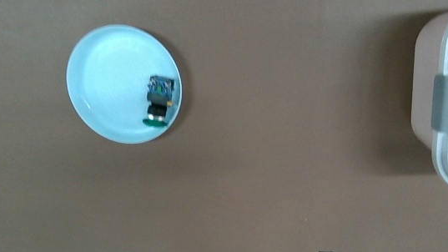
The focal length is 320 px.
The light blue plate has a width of 18.3 cm.
